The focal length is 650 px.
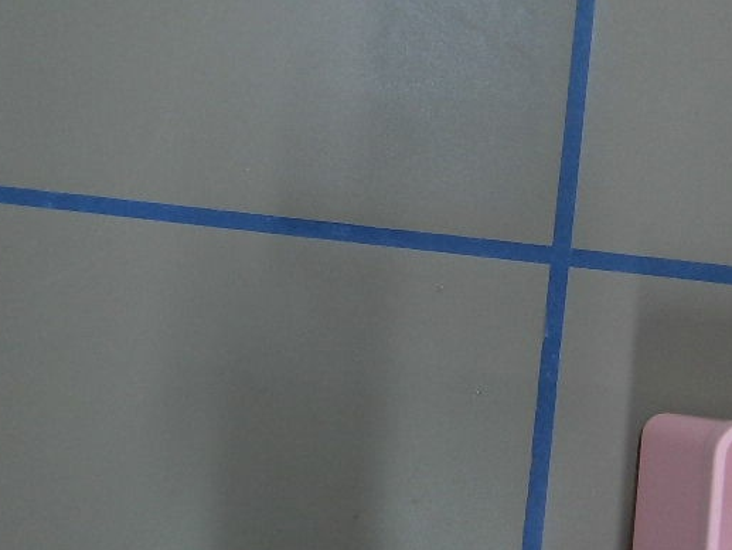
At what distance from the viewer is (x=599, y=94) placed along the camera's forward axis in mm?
359

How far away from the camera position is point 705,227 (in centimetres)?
35.1

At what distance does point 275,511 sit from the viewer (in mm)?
351

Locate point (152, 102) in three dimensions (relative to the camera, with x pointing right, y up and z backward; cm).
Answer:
(-12.2, 9.8, -37.4)

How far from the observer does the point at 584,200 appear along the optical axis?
35.5 centimetres

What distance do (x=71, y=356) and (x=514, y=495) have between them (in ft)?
0.828

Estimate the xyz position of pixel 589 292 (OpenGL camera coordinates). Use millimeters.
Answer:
(120, -9, -351)

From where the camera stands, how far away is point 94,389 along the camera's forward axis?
36.2 cm

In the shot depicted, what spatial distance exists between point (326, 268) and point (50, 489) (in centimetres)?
19.4

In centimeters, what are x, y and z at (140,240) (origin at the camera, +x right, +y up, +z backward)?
(-12.6, 1.9, -36.7)

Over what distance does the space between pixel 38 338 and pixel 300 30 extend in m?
0.227

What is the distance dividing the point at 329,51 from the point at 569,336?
206 mm

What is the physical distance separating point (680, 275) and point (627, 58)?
0.122 metres

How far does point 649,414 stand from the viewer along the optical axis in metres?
0.345

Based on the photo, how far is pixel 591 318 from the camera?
0.350m

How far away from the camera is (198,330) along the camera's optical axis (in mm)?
361

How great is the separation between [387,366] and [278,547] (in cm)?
11.2

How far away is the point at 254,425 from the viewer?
355 mm

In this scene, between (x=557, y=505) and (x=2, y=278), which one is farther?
(x=2, y=278)

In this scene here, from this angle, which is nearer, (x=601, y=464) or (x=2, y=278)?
(x=601, y=464)
